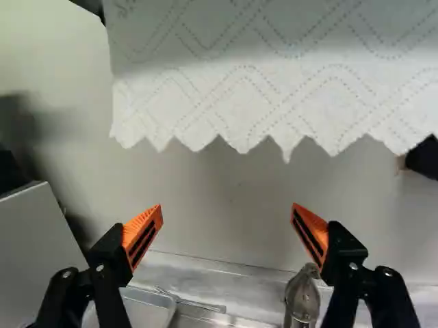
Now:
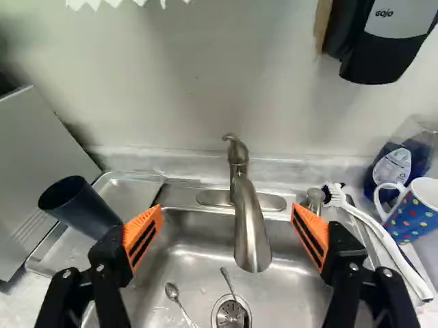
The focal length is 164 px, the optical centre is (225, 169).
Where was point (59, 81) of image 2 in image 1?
[81, 174]
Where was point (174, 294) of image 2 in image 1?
out of view
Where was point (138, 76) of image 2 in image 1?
[171, 177]
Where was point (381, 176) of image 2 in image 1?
out of view
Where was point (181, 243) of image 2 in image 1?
out of view
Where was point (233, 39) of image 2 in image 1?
[291, 150]
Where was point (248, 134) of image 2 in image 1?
[300, 251]
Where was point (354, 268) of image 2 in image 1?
on the gripper
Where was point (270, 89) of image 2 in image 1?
[335, 202]
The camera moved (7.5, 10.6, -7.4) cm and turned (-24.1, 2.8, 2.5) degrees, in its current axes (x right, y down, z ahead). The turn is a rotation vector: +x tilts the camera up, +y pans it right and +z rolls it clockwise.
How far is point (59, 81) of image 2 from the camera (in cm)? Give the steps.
Same point in image 1: (81, 174)
Lens distortion: too large to triangulate
Depth by eye ≈ 42.1 cm
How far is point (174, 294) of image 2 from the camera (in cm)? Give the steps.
Same point in image 1: out of view, so can't triangulate
Depth by eye ≈ 50.4 cm
